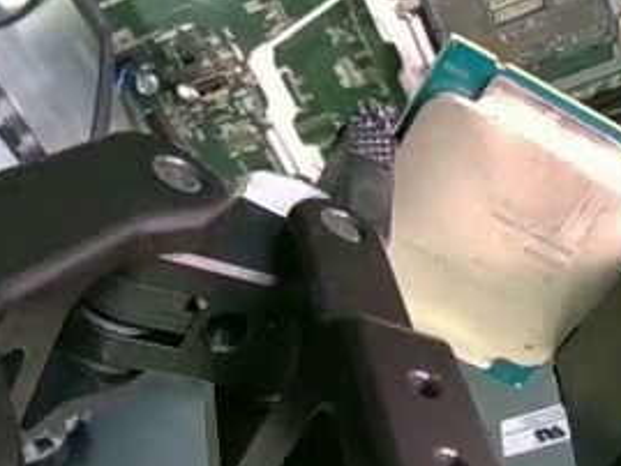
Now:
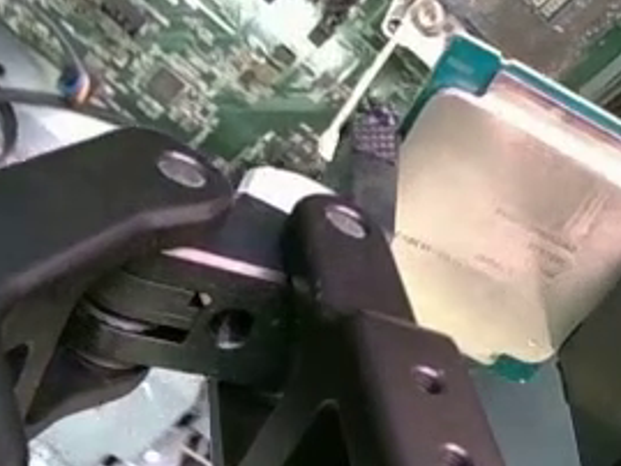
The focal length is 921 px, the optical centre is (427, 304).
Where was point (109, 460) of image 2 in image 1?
out of view
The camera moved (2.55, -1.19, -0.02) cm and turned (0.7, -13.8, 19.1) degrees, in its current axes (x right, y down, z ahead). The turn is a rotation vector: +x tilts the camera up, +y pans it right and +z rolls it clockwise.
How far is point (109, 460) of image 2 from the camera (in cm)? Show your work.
Same point in image 1: out of view, so can't triangulate
Estimated depth: about 32.9 cm
